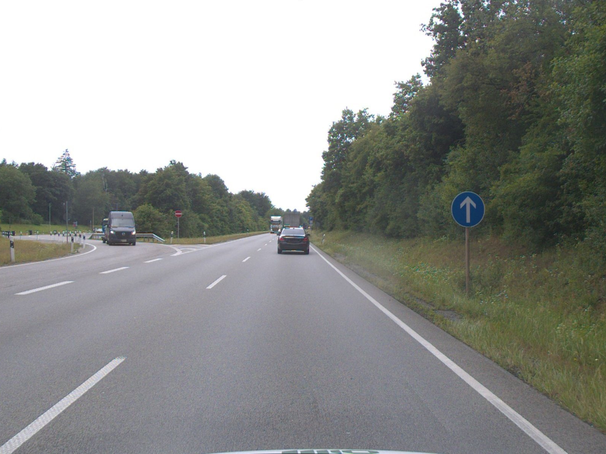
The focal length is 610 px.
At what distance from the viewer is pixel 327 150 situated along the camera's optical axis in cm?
6603

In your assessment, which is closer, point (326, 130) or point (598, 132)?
point (598, 132)

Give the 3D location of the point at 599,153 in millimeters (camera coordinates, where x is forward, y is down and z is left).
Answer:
(12456, -1415, -6027)

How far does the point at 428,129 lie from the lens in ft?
113

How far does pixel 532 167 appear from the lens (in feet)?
56.8

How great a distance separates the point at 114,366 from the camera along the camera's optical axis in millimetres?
6479

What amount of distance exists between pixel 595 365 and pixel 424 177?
87.6ft

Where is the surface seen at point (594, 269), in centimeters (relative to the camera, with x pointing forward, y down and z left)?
(1332, 87, -633)

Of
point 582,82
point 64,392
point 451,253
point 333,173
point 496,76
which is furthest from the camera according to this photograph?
point 333,173

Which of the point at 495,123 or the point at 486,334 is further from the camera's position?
the point at 495,123

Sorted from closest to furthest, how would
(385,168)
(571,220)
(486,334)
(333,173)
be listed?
(486,334) < (571,220) < (385,168) < (333,173)

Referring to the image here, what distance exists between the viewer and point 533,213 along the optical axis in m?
17.0

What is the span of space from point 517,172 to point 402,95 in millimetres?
34958

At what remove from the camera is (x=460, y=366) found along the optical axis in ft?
21.6

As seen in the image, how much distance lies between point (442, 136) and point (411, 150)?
1.81m

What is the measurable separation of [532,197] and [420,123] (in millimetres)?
18193

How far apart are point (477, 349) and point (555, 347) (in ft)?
3.35

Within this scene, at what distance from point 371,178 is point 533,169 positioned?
1250 inches

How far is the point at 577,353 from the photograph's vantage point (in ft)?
23.5

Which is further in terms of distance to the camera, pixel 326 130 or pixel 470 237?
pixel 326 130

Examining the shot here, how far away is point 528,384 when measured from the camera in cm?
593

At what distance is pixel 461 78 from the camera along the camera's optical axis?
2137 cm

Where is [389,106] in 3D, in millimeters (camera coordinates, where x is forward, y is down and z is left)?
(53018, -9940, -7539)
